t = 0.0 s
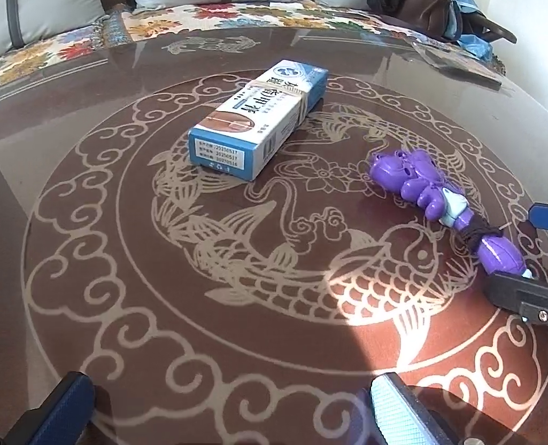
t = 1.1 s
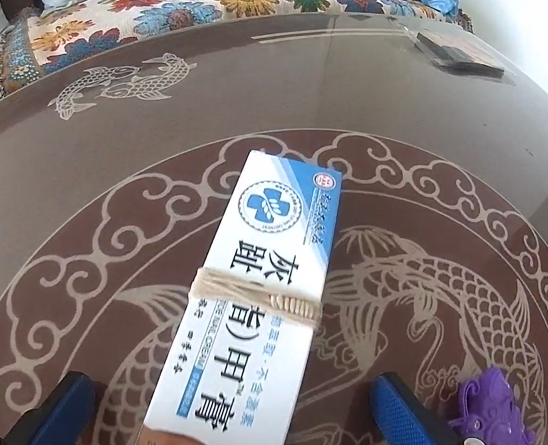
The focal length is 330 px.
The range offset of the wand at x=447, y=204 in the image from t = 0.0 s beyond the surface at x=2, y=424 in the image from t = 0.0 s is 8.6 cm.
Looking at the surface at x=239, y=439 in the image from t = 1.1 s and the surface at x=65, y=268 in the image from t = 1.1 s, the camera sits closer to the surface at x=239, y=439 in the image from t = 1.1 s.
